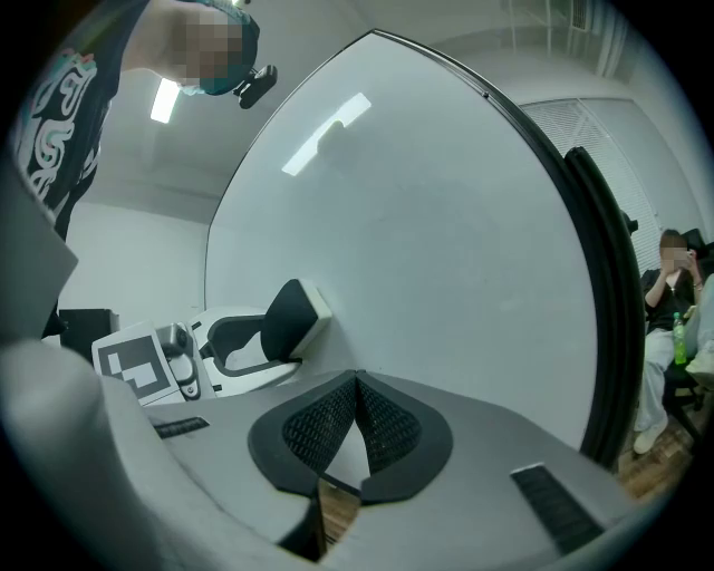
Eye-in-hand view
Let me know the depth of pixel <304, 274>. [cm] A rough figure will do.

19

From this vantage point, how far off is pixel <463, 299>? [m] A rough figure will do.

0.10

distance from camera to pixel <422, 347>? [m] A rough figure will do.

0.11

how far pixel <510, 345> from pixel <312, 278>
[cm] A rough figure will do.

18

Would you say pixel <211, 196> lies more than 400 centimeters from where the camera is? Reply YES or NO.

NO

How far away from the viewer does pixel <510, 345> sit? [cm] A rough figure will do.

8

